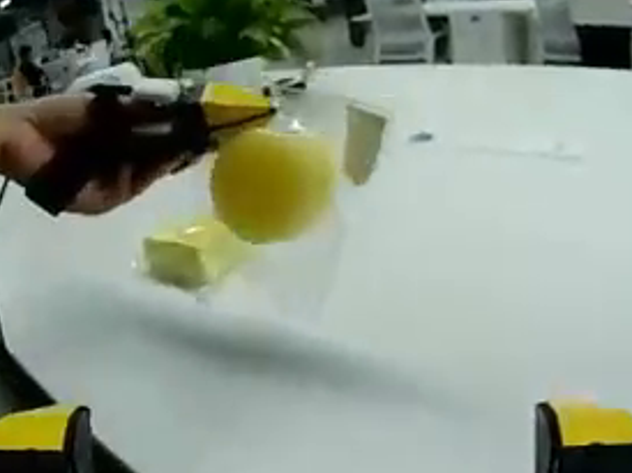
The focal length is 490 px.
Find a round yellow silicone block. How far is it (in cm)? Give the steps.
Position in the image: (273, 176)
Edge pixels: (211, 186), (333, 186)
Apparent size = 333 − 211 = 122 px
Actual size ≈ 8.0 cm
Depth = focal length × actual size ÷ apparent size = 490 × 8.0 ÷ 122 = 32.1 cm
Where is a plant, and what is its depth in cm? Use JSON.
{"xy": [222, 19], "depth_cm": 89.1}
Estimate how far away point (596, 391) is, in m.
0.247
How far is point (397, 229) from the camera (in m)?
0.482
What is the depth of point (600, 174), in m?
0.506
